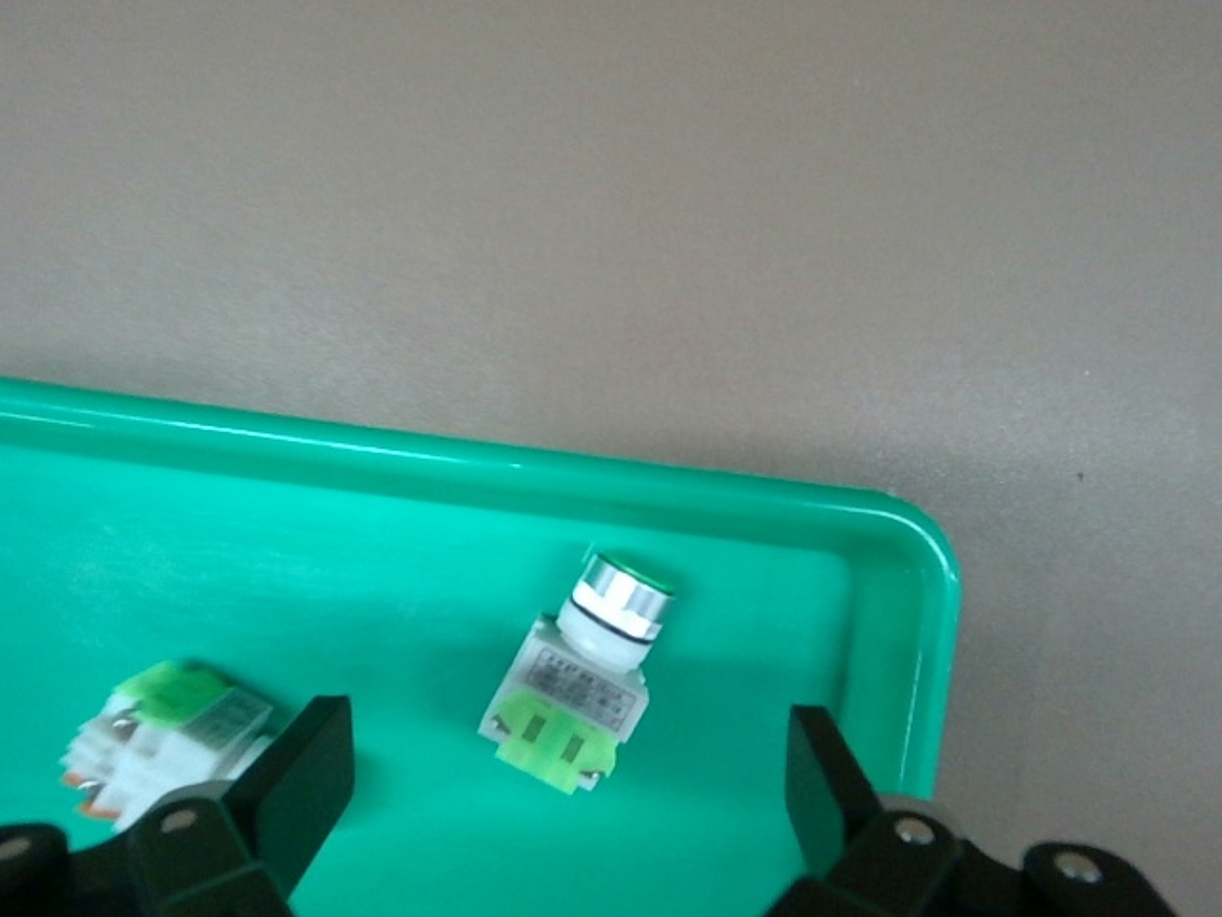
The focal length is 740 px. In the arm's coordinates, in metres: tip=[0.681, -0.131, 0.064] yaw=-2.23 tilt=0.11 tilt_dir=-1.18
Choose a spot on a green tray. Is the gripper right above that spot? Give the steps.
Green tray: pixel (379, 568)
Spot straight below the gripper: (572, 694)
Error right in the image ≈ -0.059 m
Error up in the image ≈ 0.032 m
Image right, in the arm's axes = (cos(yaw), sin(yaw)) = (cos(-2.23), sin(-2.23)) = (-0.612, -0.790)
Image up, in the arm's axes = (-sin(yaw), cos(yaw)) = (0.790, -0.612)
Move = error right × image right + error up × image up = -0.059 × (-0.612, -0.790) + 0.032 × (0.790, -0.612) = (0.061, 0.027) m
Goal = tip + move = (0.681, -0.131) + (0.061, 0.027) = (0.742, -0.104) m
Length of the move = √(0.061² + 0.027²) = 0.067 m
Lined up (within 0.02 m)? 0.067 ≥ 0.02, so no
